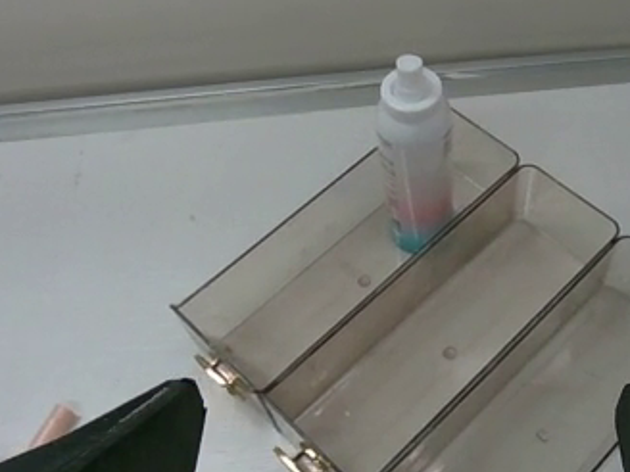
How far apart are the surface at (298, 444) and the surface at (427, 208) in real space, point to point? Straight line: 16.4 centimeters.
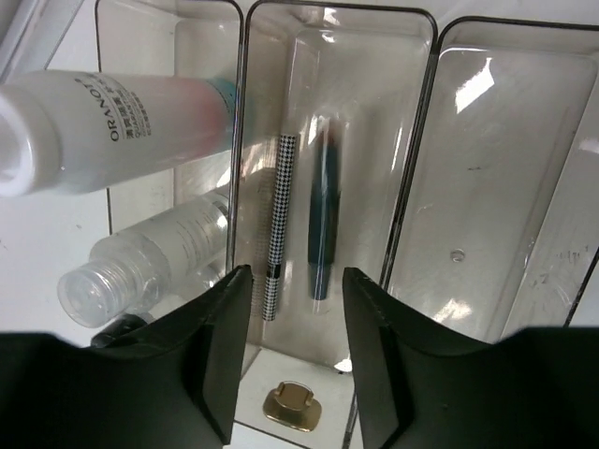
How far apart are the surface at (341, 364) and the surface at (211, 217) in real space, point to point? Straight line: 14.2 centimeters.
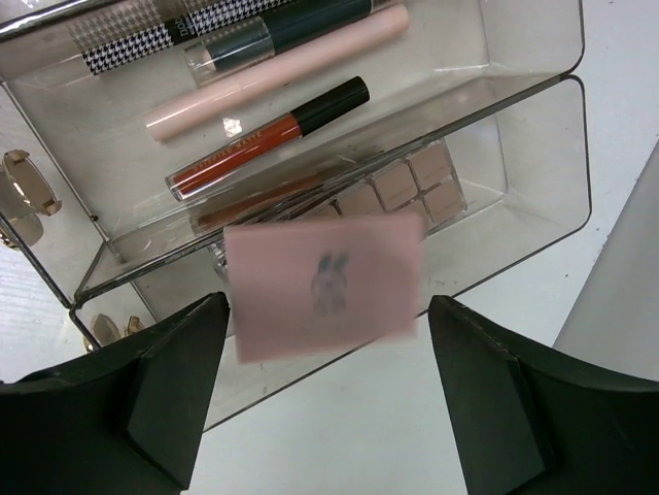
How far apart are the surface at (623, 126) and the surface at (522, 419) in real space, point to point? Straight line: 27.7 centimeters.
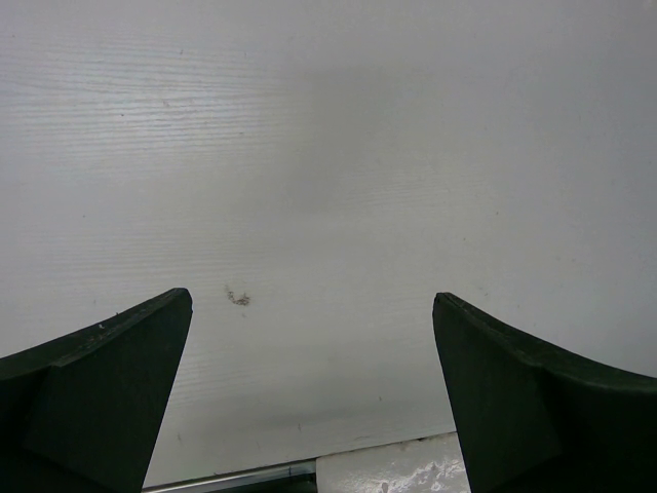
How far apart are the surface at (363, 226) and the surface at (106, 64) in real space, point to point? Straight line: 22.7 centimeters.
